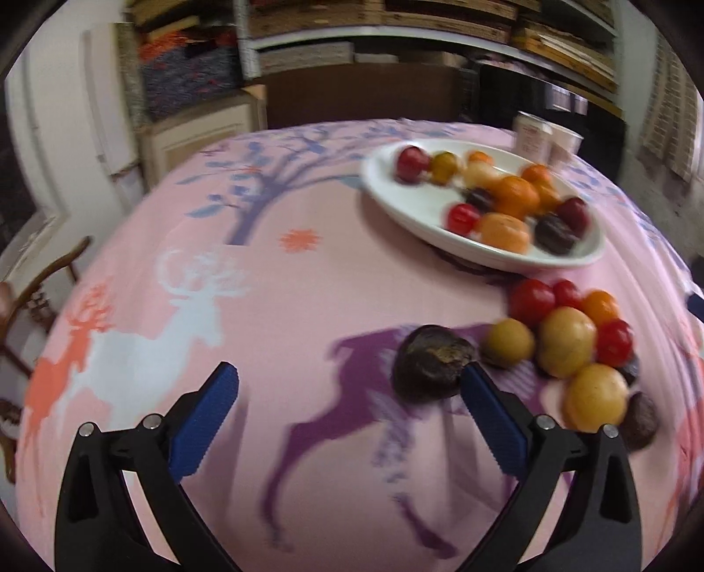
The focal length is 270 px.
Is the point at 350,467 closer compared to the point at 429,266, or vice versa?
the point at 350,467

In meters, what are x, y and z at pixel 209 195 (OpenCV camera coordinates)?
(-0.179, -0.123, 0.303)

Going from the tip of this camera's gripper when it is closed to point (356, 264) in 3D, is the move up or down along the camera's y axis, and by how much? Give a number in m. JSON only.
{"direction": "up", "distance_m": 0.054}

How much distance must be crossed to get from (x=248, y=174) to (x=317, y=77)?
33.24 inches

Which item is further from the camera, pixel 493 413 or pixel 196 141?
pixel 196 141

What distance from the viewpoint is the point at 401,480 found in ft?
0.33

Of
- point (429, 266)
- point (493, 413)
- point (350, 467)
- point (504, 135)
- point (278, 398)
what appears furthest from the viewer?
point (504, 135)

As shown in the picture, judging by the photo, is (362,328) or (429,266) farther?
(429,266)

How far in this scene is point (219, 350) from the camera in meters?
0.15

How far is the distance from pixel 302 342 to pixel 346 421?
54 mm

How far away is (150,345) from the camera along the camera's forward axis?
0.493 ft

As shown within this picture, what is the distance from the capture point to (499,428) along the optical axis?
7.2 cm

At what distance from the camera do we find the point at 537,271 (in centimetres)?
15.0

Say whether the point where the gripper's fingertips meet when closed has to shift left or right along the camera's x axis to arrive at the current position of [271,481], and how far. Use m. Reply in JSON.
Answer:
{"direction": "left", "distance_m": 0.036}

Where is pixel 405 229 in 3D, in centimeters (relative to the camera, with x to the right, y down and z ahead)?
(4.9, -5.1, 22.2)

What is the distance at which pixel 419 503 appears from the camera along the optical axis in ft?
0.30

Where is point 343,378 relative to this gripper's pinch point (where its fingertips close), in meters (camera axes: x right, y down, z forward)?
(-0.002, 0.013, 0.009)

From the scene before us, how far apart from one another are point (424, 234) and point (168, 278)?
20.8cm

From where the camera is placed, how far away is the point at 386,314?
16.6 centimetres

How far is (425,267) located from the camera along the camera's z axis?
0.627 ft

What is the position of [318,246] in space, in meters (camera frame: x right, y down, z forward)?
(-0.023, -0.035, 0.214)

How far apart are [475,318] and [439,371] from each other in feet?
0.21

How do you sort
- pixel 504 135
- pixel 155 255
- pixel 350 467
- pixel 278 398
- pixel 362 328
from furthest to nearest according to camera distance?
pixel 504 135 → pixel 155 255 → pixel 362 328 → pixel 278 398 → pixel 350 467

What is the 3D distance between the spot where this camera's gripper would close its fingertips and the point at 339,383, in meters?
0.02

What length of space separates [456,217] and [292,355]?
0.485ft

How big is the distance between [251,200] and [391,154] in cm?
16.7

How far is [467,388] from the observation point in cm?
10.4
